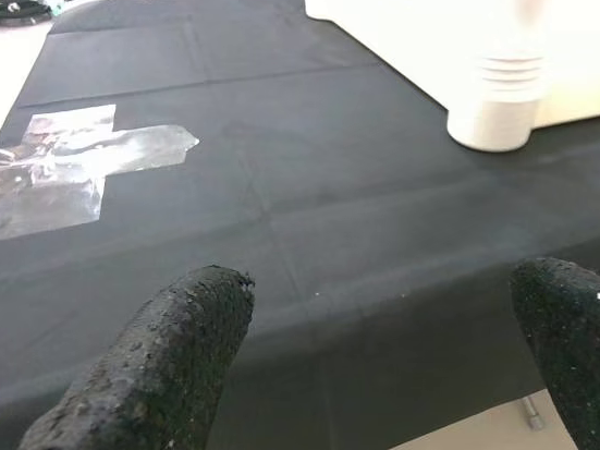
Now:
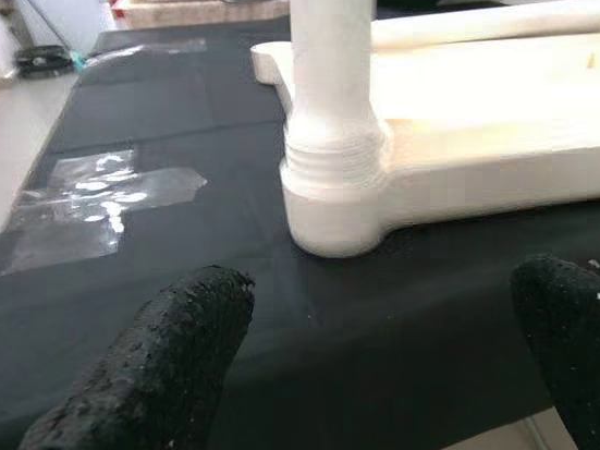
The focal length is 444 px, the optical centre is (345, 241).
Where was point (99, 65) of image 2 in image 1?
[75, 11]
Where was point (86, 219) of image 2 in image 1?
[66, 182]
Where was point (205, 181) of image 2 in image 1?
[196, 141]
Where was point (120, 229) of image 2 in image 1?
[104, 193]
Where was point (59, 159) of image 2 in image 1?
[33, 114]
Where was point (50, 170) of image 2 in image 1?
[24, 127]
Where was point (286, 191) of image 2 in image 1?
moved
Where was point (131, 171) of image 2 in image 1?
[113, 129]
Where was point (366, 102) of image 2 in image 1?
moved
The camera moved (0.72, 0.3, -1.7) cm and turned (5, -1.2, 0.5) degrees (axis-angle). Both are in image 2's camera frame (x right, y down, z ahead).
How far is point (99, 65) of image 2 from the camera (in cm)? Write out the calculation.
In image 1: (75, 11)
Lens distortion: small
Corrected for the turn = (75, 11) rotated by (-5, 1.2, -0.5) degrees = (96, 63)
Parallax in x = 96 - 99 = -3 px, too small to triangulate
Depth ≈ 49.3 cm
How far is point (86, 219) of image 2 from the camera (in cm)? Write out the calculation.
In image 1: (66, 182)
Lens distortion: small
Corrected for the turn = (66, 182) rotated by (-5, 1.2, -0.5) degrees = (80, 224)
Parallax in x = 80 - 86 = -6 px, too small to triangulate
Depth ≈ 23.4 cm
